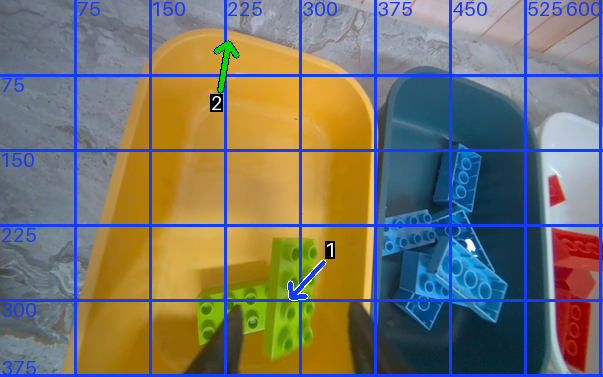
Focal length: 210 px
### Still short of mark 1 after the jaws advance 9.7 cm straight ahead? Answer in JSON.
{"value": false}

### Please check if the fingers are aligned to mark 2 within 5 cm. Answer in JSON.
{"value": false}

